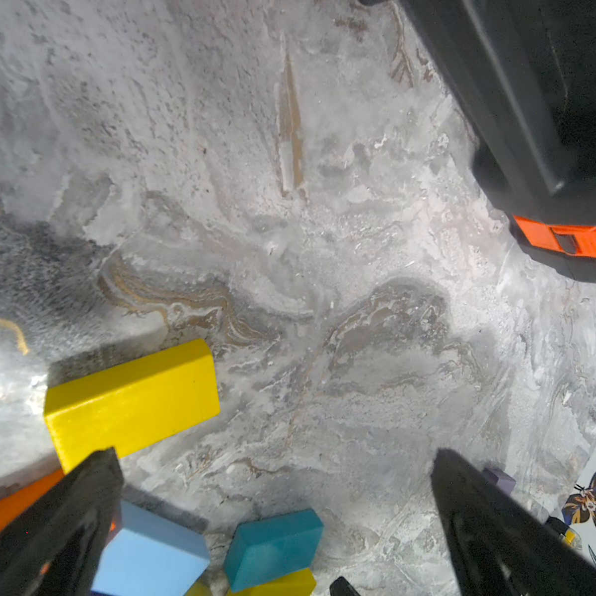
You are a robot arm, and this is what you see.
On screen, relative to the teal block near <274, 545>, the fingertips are higher.
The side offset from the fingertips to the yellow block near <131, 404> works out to 0.054 m left.
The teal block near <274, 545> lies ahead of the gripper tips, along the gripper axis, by 0.047 m.
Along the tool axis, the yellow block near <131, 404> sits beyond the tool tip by 0.030 m.
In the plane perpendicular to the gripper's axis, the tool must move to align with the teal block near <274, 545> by 0.001 m left and 0.128 m down.
